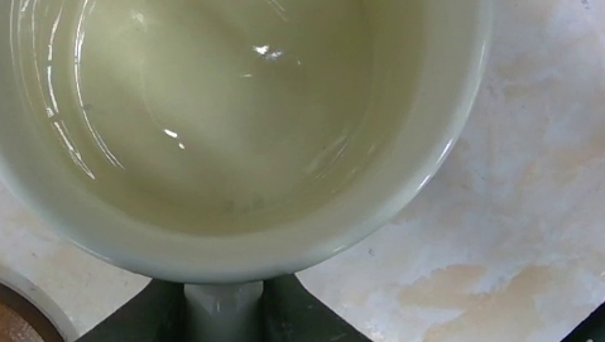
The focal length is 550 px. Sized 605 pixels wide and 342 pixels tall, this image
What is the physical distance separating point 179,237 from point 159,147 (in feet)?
0.100

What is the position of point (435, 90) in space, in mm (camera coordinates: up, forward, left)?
(15, 108, -24)

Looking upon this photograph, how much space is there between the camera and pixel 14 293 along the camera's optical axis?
0.183m

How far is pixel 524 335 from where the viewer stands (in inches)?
7.86

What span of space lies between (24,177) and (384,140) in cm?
7.0

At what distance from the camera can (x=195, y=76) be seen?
0.418ft

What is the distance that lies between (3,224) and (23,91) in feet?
0.339

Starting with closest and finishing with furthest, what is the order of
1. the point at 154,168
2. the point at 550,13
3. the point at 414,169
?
1. the point at 414,169
2. the point at 154,168
3. the point at 550,13

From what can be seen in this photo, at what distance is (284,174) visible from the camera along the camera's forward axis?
0.421ft

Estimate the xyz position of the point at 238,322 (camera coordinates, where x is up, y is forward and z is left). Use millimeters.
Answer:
(-30, 105, 13)

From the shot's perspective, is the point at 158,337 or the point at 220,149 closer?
the point at 158,337

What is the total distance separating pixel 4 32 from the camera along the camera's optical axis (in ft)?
0.320

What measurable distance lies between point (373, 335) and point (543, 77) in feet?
0.340

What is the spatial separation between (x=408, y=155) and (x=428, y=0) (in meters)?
0.031

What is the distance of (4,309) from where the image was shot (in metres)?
0.176

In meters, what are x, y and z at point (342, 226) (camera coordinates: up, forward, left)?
(-0.010, 0.102, -0.007)

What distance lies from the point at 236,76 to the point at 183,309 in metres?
0.056

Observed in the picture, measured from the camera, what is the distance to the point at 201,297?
10.4 centimetres

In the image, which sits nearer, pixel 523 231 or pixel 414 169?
pixel 414 169

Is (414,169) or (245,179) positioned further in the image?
(245,179)

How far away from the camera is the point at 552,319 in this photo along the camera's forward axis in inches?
7.86

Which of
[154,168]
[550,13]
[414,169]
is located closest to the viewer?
[414,169]

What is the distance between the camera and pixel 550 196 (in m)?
0.196
